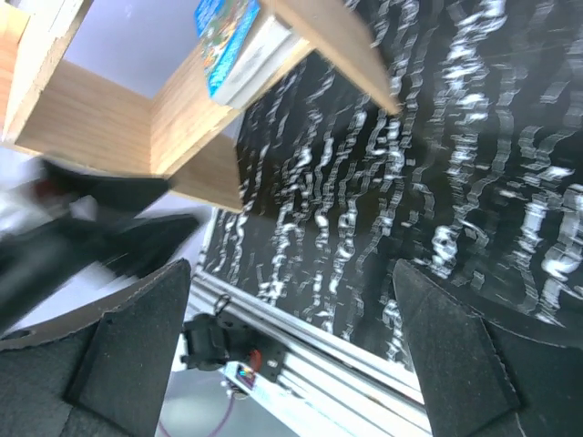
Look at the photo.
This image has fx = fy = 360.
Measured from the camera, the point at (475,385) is 84 millimetres away.
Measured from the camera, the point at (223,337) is 604 millimetres away.
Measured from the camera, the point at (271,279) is 686 millimetres away.
